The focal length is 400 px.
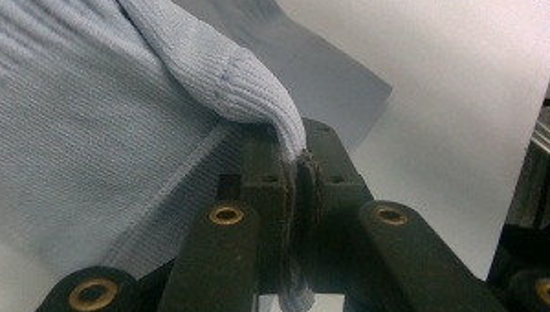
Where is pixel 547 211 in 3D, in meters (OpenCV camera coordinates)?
(0.683, 0.140, 1.052)

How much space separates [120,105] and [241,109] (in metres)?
0.068

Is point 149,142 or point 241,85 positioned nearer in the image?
point 241,85

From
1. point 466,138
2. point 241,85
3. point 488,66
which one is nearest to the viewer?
point 241,85

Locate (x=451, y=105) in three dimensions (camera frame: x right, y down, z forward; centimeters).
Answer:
(11.4, -3.3, 26.5)

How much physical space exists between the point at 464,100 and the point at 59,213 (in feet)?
0.818

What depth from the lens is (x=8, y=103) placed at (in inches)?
6.10

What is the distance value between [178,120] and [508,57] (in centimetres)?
26.8

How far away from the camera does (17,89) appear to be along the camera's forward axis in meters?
0.155

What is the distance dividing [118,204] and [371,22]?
0.207 m

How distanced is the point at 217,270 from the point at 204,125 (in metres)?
0.094

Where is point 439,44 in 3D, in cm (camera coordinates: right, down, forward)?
(11.6, -7.9, 28.6)

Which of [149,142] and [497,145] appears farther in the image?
[497,145]

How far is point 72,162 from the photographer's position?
0.513ft

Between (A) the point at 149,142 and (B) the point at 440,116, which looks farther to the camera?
(B) the point at 440,116

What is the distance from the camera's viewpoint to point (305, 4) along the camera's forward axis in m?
0.264

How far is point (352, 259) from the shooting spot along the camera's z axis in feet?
0.258

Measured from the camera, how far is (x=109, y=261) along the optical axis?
0.150 meters

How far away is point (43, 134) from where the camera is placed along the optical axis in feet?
0.509

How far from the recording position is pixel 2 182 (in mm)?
158

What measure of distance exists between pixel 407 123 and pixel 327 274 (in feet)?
0.597

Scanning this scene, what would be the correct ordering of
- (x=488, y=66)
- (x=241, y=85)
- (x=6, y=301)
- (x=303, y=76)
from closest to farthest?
(x=241, y=85), (x=6, y=301), (x=303, y=76), (x=488, y=66)

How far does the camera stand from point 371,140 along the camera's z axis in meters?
0.234
